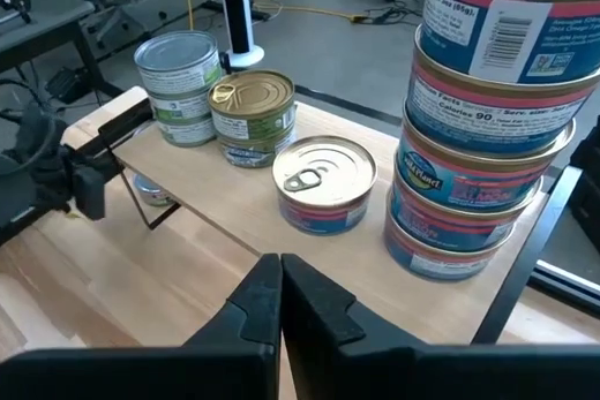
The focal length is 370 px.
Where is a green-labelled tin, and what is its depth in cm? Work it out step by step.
Position in the image: (249, 96)
Endpoints: (211, 107), (294, 103)
Apparent size = √((294 - 211)² + (107 - 103)²) = 83 px
Physical size ≈ 7.9 cm
Depth = focal length · physical size / apparent size = 370 · 7.9 / 83 = 35.2 cm
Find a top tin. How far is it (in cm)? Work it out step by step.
Position in the image: (324, 170)
Endpoints: (272, 171), (376, 171)
Apparent size = 376 - 272 = 104 px
Physical size ≈ 8.6 cm
Depth = focal length · physical size / apparent size = 370 · 8.6 / 104 = 30.6 cm
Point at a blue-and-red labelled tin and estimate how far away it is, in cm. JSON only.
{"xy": [486, 117], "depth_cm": 16.6}
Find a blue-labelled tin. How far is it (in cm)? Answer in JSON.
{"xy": [467, 181], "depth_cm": 20.1}
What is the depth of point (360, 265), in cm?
29.8
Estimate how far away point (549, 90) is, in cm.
14.8
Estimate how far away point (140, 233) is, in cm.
54.4
